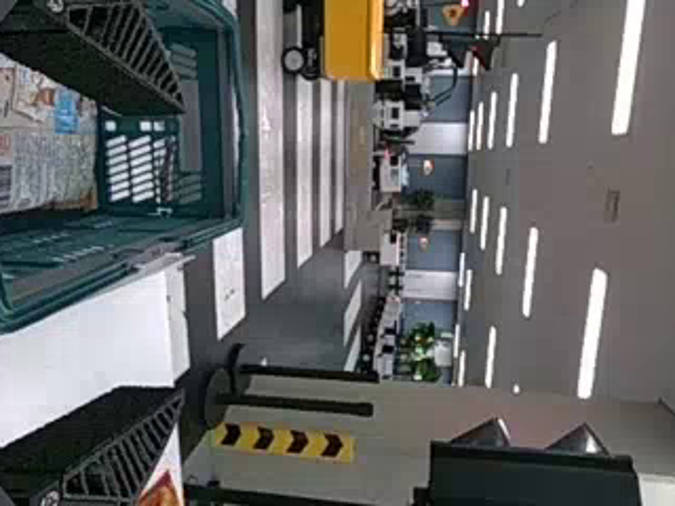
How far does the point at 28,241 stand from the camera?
0.35 m

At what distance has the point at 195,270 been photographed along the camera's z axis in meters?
2.29

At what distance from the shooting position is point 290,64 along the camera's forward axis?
11.210 ft

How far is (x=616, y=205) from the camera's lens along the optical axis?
3.62 m

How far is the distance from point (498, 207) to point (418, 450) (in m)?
7.09

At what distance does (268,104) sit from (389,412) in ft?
7.17

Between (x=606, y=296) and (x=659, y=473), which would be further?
(x=606, y=296)

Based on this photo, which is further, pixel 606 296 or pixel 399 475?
pixel 606 296

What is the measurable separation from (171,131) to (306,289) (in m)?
4.13

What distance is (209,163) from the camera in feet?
1.50

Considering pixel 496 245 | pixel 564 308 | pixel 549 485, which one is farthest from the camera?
pixel 496 245

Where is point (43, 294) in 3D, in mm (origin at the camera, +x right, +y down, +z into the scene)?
(-141, 20, 225)

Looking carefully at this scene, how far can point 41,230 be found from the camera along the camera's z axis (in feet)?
1.30

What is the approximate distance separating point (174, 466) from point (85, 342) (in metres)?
0.28

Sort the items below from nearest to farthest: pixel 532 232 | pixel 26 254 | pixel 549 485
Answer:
pixel 26 254
pixel 549 485
pixel 532 232

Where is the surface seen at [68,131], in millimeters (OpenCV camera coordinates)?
(-221, -100, 385)

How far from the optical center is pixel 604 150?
3.94 meters

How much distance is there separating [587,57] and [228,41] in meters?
5.12

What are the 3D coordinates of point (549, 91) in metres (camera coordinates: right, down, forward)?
(2.706, -2.061, 5.669)

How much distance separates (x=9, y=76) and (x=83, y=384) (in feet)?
1.01

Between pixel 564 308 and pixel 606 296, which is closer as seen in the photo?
pixel 606 296

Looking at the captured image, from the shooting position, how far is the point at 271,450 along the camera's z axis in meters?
2.44

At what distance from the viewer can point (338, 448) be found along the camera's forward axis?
7.900 feet
